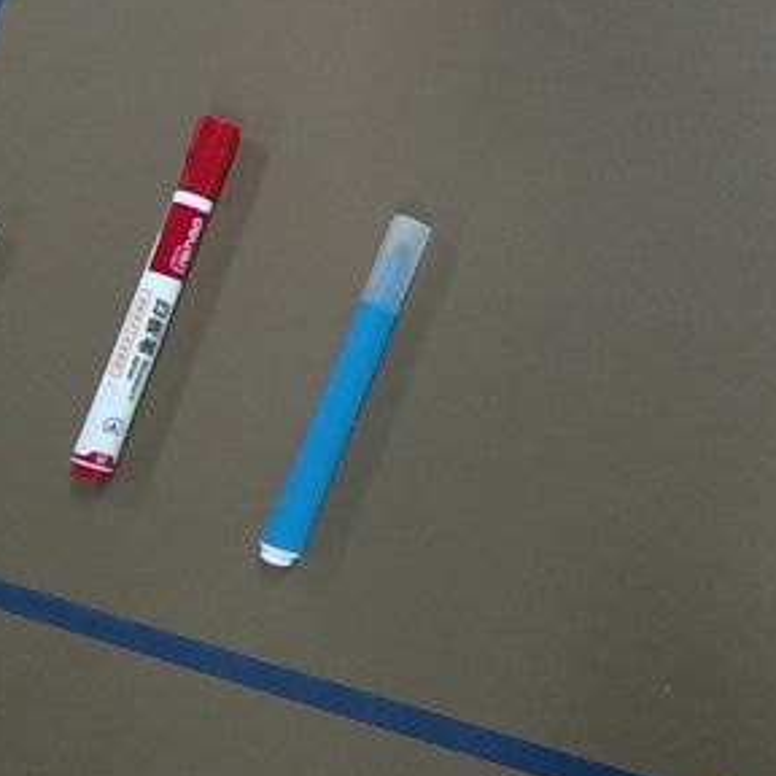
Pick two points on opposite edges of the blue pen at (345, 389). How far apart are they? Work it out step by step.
Real span ≈ 13.4 cm
Edges: (273, 565), (416, 219)
Apparent span = sqrt((416 - 273)^2 + (565 - 219)^2) = 374 px
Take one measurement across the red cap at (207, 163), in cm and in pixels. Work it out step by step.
Real span ≈ 2.9 cm
Edges: (197, 192), (222, 121)
Apparent span = sqrt((222 - 197)^2 + (192 - 121)^2) = 75 px
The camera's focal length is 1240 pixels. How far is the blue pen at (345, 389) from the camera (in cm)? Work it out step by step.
Depth = focal length * real span / apparent span = 1240 * 13.4 / 374 = 44.4 cm
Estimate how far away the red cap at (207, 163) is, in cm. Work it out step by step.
Depth = focal length * real span / apparent span = 1240 * 2.9 / 75 = 47.9 cm
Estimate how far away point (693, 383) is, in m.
0.44
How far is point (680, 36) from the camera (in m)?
0.48
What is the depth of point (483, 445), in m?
0.45
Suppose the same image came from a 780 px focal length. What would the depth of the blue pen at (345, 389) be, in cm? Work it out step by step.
Depth = focal length * real span / apparent span = 780 * 13.4 / 374 = 27.9 cm
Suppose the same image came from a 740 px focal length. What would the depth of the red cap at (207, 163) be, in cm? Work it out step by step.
Depth = focal length * real span / apparent span = 740 * 2.9 / 75 = 28.6 cm
